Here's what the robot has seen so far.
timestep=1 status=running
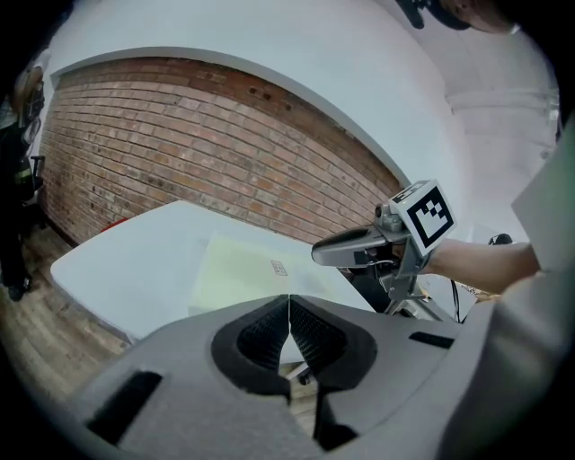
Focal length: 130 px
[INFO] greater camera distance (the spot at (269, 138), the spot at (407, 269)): the spot at (269, 138)
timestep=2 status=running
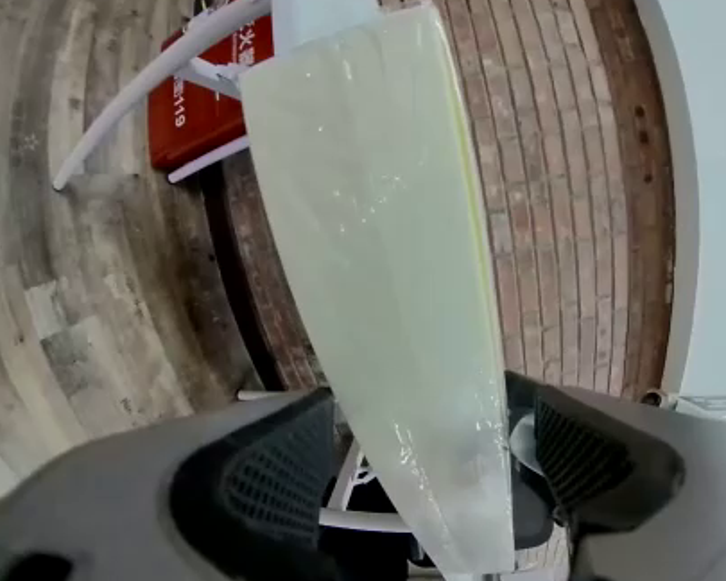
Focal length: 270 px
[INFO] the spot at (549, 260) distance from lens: 60.1 cm
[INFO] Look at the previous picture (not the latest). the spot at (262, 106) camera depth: 51.3 cm
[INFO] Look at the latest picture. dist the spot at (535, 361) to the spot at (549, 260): 32.1 cm
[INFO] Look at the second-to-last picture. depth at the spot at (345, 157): 68.9 cm
